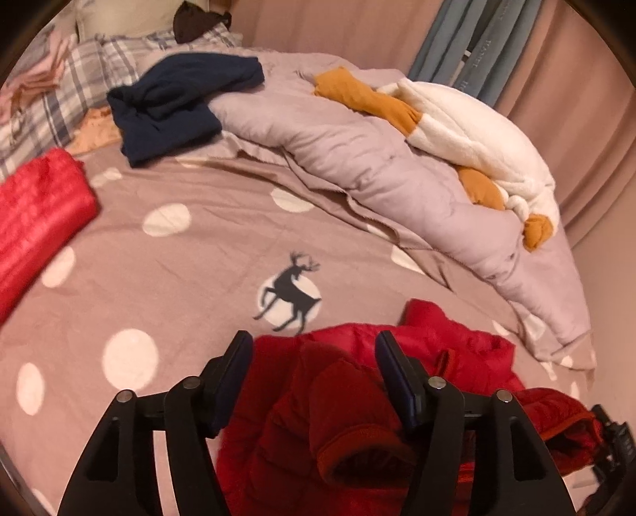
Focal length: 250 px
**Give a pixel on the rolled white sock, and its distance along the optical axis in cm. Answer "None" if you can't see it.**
None

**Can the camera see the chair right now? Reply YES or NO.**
NO.

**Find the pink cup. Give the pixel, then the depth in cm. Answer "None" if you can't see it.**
None

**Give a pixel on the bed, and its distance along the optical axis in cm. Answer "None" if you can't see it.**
159,285, 23.6 centimeters

